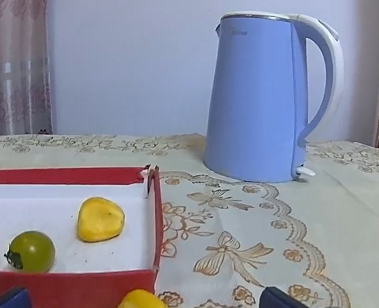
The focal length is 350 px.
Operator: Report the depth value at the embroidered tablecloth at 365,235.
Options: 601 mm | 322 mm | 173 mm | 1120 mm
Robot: 322 mm
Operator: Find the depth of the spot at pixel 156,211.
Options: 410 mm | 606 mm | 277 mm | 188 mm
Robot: 277 mm
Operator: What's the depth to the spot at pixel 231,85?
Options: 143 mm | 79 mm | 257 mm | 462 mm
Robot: 462 mm
